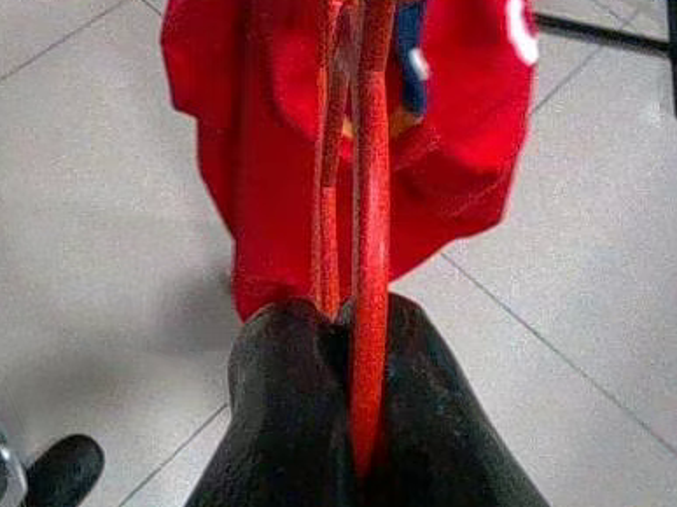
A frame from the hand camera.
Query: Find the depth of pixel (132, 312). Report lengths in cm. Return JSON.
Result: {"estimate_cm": 82.2}
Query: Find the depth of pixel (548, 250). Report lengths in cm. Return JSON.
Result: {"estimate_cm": 92.9}
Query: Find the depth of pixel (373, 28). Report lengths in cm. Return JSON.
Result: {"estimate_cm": 8.1}
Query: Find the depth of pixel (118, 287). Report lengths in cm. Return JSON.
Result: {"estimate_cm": 83.3}
